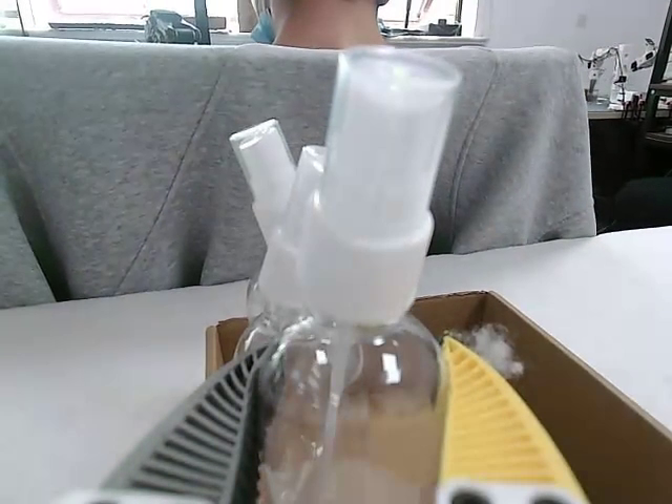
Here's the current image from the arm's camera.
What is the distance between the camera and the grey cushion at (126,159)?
About 30.0cm.
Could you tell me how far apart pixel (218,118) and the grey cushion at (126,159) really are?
About 6.4cm.
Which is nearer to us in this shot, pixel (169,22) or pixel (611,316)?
Pixel (611,316).
